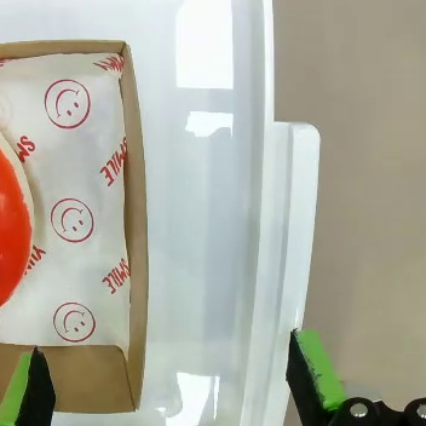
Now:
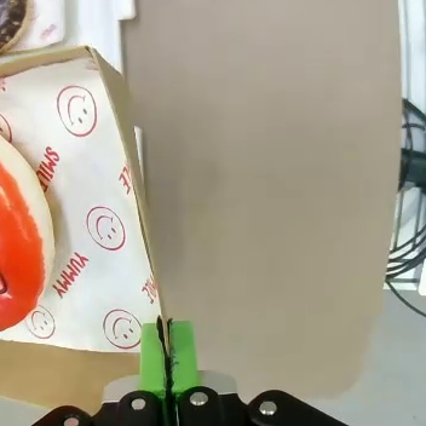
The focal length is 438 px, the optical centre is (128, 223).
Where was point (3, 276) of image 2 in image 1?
moved
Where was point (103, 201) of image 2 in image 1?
moved
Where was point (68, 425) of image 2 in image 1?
on the gripper
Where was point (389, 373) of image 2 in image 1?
out of view
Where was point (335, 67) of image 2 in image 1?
out of view
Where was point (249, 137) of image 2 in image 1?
out of view
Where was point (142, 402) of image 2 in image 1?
on the gripper
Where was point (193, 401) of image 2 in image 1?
on the gripper
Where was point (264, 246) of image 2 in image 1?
out of view
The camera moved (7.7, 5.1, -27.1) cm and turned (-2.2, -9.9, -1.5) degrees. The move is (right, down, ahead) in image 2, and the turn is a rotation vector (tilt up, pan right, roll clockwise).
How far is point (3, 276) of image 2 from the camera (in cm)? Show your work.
Match in image 1: it moved, so can't triangulate
Depth: about 14.5 cm
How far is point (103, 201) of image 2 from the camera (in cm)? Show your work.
Match in image 1: it moved, so can't triangulate
Depth: about 15.7 cm
